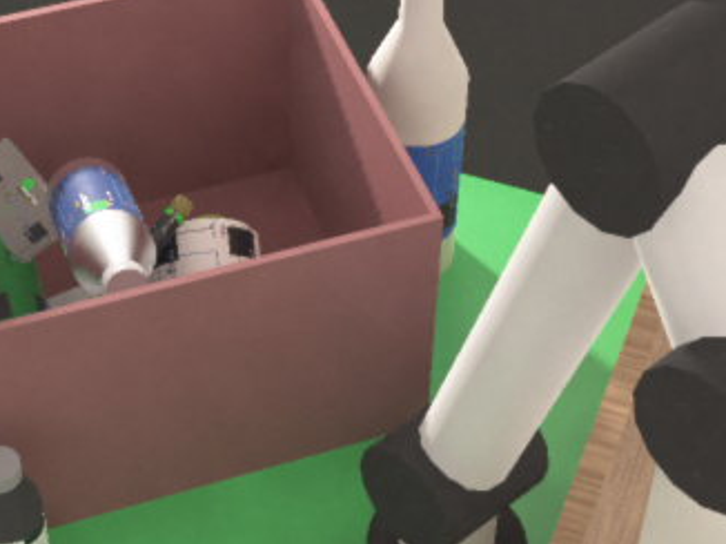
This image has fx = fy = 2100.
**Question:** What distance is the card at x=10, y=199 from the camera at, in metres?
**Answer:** 1.58 metres

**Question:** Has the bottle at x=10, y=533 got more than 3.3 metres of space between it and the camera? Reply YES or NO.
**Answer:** NO

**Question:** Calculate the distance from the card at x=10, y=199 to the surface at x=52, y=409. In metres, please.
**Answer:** 0.23 metres

